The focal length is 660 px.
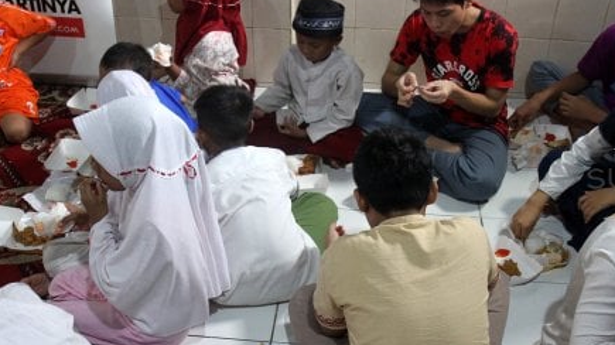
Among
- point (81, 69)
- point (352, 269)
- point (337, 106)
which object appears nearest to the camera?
point (352, 269)

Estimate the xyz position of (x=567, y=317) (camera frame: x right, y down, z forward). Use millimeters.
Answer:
(739, 411, 1846)

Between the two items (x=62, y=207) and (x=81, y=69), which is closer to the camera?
(x=62, y=207)

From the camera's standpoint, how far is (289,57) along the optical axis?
3229 millimetres

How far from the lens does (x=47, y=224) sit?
104 inches

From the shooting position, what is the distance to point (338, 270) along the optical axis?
1669 millimetres

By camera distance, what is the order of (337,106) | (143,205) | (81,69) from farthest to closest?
(81,69) > (337,106) > (143,205)

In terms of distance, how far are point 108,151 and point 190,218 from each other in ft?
1.06

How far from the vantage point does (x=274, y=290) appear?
2.41 m

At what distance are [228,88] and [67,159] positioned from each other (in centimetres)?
102

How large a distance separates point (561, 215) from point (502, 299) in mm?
881

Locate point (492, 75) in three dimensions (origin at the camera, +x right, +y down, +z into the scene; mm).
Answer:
(838, -438, 2957)

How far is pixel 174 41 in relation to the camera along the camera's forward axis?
3843 mm

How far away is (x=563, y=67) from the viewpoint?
3.73 metres

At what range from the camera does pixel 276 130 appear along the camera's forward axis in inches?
132

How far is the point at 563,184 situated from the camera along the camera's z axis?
2628 millimetres

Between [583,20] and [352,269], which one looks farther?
[583,20]

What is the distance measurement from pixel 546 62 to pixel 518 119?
493 millimetres

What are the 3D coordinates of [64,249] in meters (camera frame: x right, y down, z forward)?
(-0.90, 0.29, 2.47)

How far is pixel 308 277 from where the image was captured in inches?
96.1

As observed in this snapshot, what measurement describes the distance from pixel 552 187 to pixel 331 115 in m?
1.08

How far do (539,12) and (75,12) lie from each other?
2587mm

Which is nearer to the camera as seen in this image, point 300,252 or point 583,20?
point 300,252
